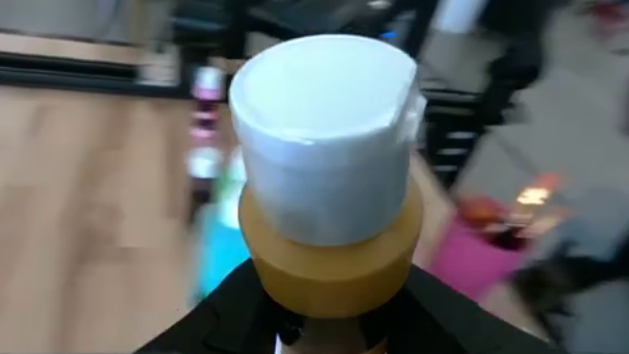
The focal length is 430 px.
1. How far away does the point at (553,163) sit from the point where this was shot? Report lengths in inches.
104.6
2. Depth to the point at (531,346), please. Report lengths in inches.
2.4
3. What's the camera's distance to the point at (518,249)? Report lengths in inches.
16.0
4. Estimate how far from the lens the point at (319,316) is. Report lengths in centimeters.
7.2
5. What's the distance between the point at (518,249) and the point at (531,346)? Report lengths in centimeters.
38.2
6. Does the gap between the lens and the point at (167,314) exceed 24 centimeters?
yes
